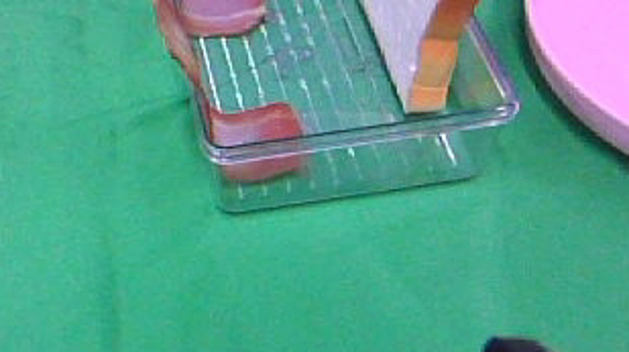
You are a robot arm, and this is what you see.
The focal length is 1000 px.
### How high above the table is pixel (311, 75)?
~0.0 inches

